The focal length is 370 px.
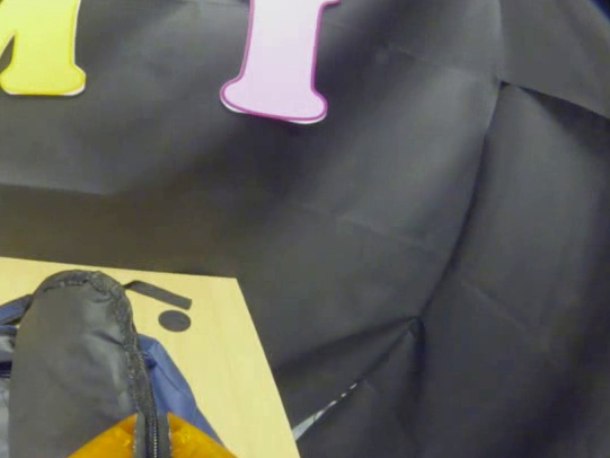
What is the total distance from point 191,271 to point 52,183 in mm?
323

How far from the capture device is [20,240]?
1.761 feet

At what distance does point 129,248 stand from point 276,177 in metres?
0.30

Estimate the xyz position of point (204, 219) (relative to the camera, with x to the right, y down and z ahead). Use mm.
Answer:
(-172, -21, 631)

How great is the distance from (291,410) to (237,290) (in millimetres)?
407

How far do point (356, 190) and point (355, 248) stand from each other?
0.12 meters

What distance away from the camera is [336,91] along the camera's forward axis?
57.0 centimetres

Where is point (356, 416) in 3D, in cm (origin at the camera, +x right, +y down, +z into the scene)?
(16.3, 47.7, 78.4)

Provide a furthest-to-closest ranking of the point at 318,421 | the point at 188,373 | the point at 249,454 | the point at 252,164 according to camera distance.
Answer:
the point at 318,421 > the point at 252,164 > the point at 188,373 > the point at 249,454

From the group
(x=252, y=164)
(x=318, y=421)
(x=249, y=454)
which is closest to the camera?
(x=249, y=454)

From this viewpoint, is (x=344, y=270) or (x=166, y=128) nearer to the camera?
(x=166, y=128)

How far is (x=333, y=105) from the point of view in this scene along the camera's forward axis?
58.0cm

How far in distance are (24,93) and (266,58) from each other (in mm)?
384

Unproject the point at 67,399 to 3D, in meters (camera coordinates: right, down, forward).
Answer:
(-0.099, 0.085, 0.121)

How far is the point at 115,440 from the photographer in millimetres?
93

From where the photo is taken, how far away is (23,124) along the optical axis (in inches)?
17.88

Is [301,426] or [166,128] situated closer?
[166,128]

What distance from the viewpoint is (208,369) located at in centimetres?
49.3

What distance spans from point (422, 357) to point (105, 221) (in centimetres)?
68.7

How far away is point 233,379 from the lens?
494 millimetres

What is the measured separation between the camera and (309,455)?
32.91 inches

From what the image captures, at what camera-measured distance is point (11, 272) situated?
0.52 meters

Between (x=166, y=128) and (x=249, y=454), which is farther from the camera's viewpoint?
(x=166, y=128)
